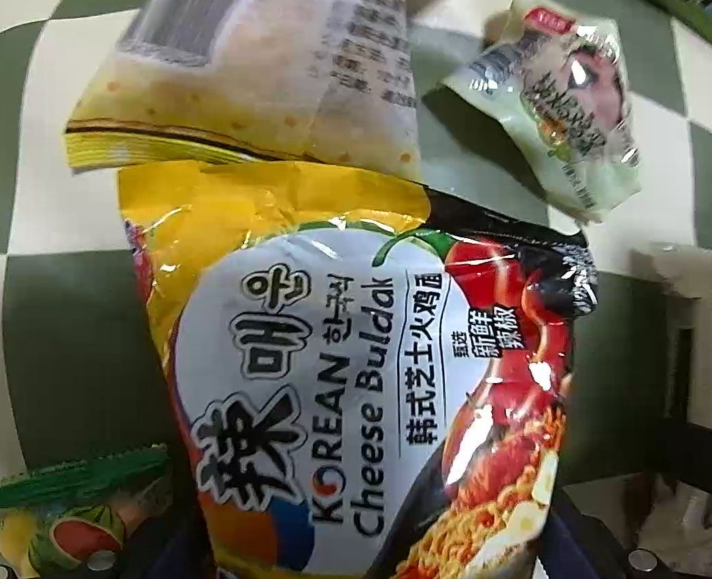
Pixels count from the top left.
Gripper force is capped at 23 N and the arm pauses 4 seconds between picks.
Q1. How far is the spot at (519, 301) from the Buldak noodle bag seen at (367, 434)? Report lengths in centimetres. No need to be exact. Answer in a sentence.
A1. The segment joining the spot at (519, 301) and the Buldak noodle bag seen at (367, 434) has a length of 4 cm.

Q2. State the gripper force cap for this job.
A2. 23 N

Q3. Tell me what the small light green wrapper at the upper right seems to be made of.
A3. It seems to be made of thin, shiny plastic film.

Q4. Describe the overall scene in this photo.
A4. Several packaged food items lie on a green and white checkered surface. A large packet of Korean-style cheese Buldak noodles fills the centre, with a pale yellow packet and a small light green wrapper above it. Part of a green-topped packet with a watermelon picture shows at the lower left, and dark gripper parts appear at the bottom edge.

Q5. What depth does the camera see the Buldak noodle bag seen at (367, 434) at? Report lengths in centimetres. No need to be exact. Answer in a sentence.
A5. Measured from the camera, the Buldak noodle bag seen at (367, 434) is 7 cm away.

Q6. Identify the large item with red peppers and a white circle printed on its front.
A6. It is a packet of Korean-style cheese Buldak noodles.

